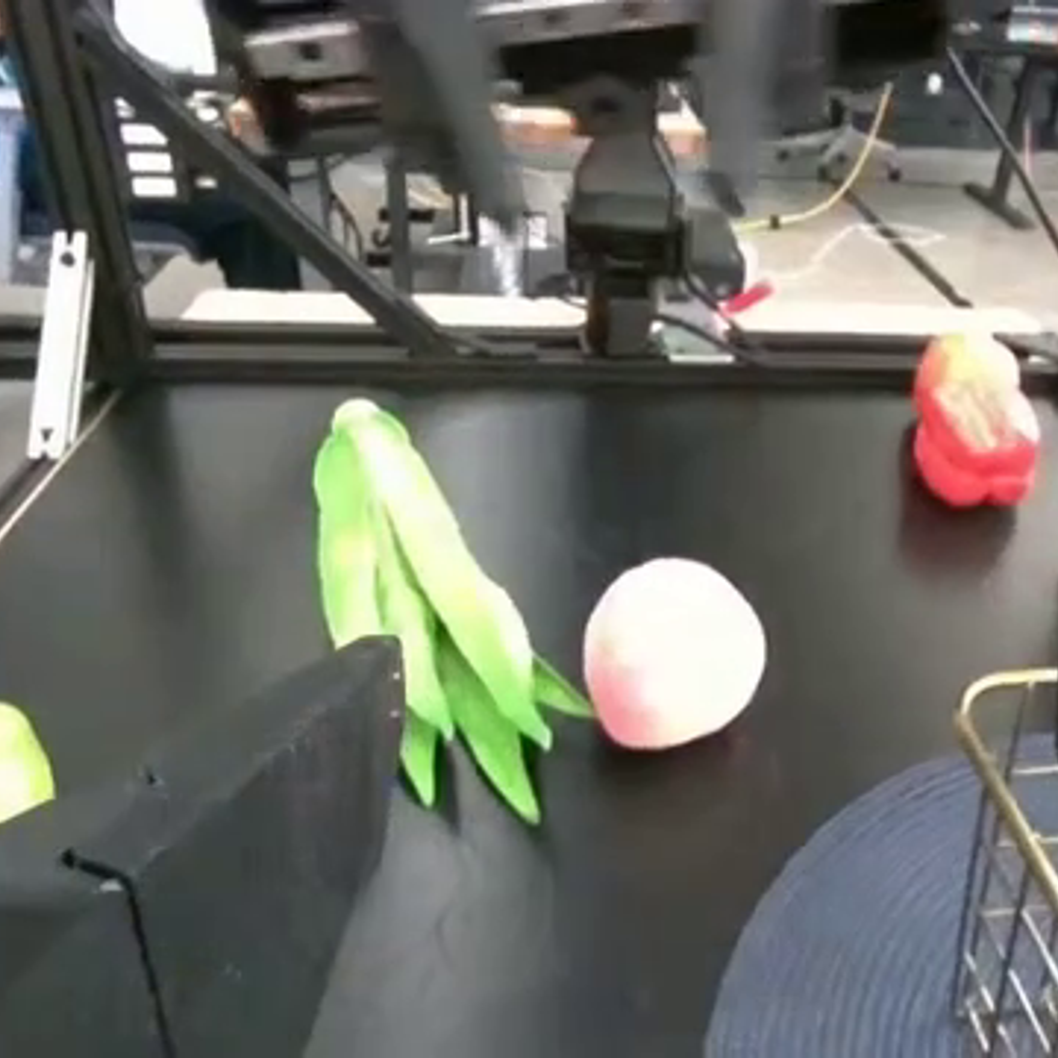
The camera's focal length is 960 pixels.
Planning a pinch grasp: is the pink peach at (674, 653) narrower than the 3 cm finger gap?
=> no
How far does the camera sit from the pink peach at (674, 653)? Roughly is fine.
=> 0.38 m
